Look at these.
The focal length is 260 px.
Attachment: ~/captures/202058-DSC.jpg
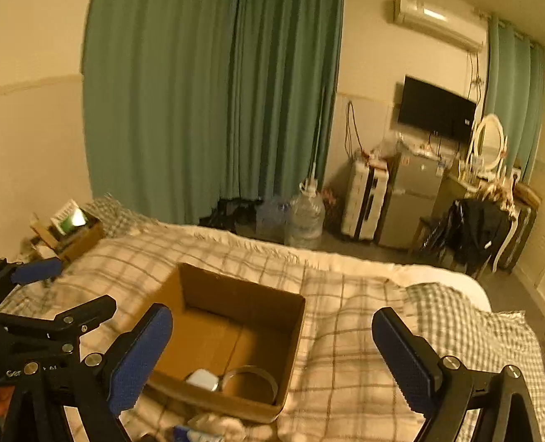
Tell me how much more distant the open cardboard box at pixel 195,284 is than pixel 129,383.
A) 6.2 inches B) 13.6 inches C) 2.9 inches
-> B
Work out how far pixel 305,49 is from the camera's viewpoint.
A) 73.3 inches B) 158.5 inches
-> A
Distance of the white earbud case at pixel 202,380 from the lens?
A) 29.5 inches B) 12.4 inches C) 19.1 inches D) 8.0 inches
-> B
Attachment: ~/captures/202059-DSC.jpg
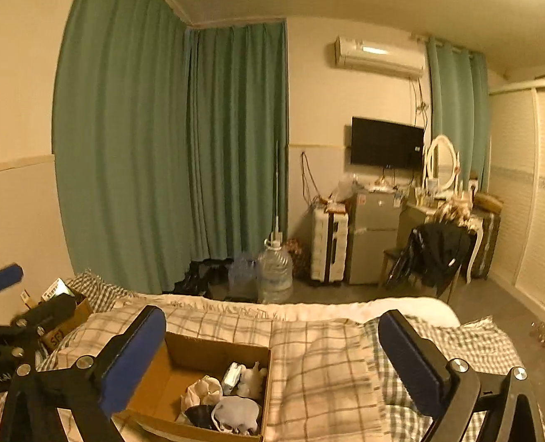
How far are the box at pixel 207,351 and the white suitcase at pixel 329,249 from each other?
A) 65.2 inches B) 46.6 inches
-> A
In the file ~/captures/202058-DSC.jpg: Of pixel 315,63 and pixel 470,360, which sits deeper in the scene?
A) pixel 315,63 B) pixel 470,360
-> A
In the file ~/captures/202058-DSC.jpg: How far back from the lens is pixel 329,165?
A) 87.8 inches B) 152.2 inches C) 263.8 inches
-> A
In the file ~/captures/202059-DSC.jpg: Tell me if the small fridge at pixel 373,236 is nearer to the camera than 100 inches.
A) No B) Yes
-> B
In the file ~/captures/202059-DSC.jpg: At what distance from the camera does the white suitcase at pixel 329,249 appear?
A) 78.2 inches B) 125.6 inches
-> A
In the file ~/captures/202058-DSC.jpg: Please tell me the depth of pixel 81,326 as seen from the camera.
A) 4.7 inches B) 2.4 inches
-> A
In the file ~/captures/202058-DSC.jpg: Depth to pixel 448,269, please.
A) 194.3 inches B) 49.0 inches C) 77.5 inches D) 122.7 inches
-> B
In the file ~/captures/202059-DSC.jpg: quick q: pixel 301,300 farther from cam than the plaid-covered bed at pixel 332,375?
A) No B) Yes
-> B
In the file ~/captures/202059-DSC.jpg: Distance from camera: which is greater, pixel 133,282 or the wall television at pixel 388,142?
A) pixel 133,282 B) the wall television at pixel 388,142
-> B
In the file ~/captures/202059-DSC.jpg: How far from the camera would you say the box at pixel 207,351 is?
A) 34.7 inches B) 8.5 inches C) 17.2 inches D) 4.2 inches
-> C
